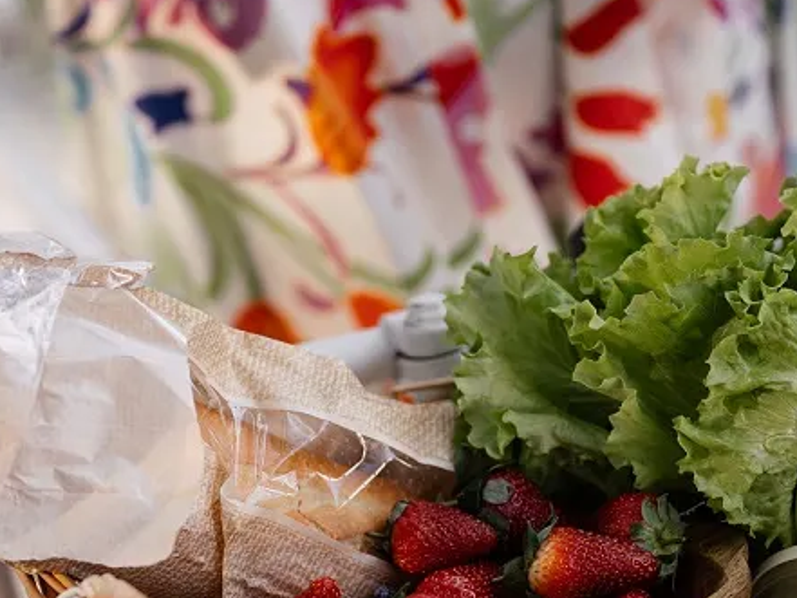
Q: From the viewpoint of this shot, is the red strawberry at (588, 568) under 17 inches away?
(A) No
(B) Yes
A: (A)
Q: Along the camera's viewing axis, how much farther is pixel (205, 116) than pixel (22, 295)?
(A) 13.3 inches
(B) 21.3 inches
A: (A)
Q: Quick one: depth of the small plastic bag at (37, 416)?
(A) 52.2 inches
(B) 35.4 inches
A: (B)
Q: Give me the range from the camera to pixel (543, 289).
(A) 39.9 inches
(B) 8.3 inches
(C) 87.6 inches
(D) 18.1 inches
A: (A)
